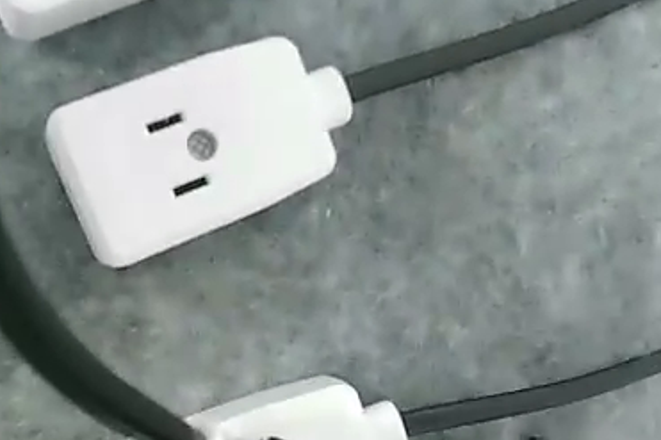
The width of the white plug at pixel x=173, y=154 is 0.03 metres.
